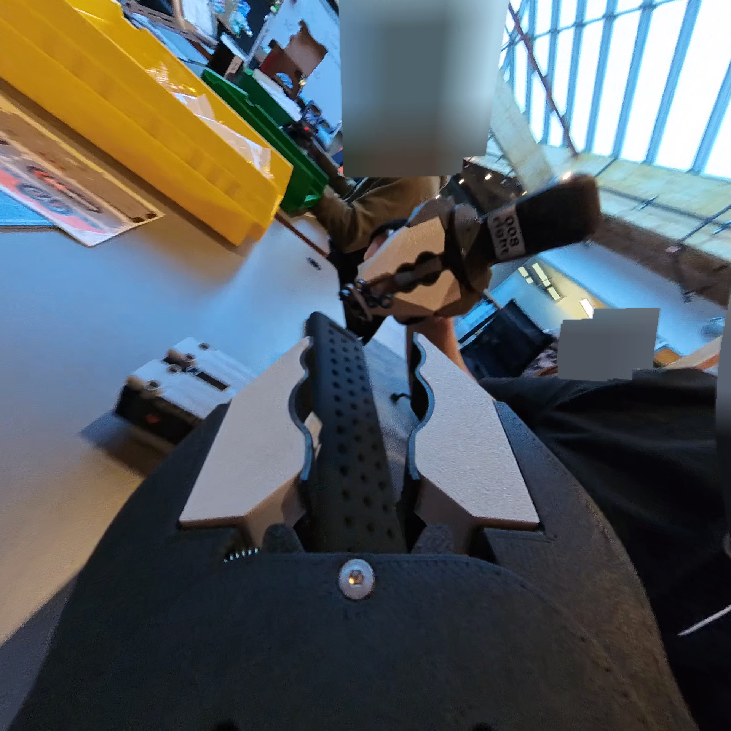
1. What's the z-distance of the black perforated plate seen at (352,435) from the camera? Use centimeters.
roughly 30.9 centimeters
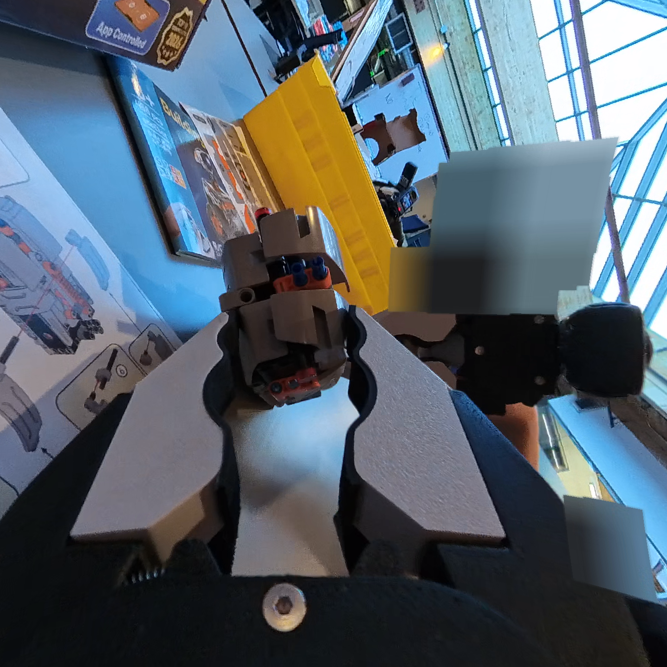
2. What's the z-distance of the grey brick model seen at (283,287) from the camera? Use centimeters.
roughly 14.0 centimeters
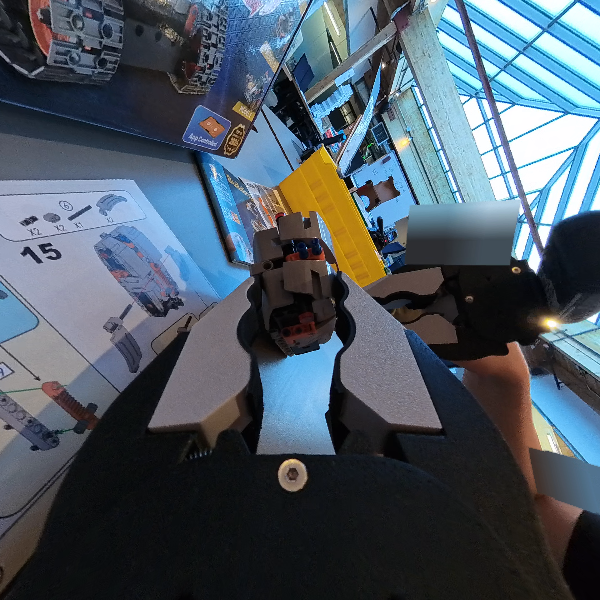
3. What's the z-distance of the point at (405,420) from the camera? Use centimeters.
roughly 6.4 centimeters
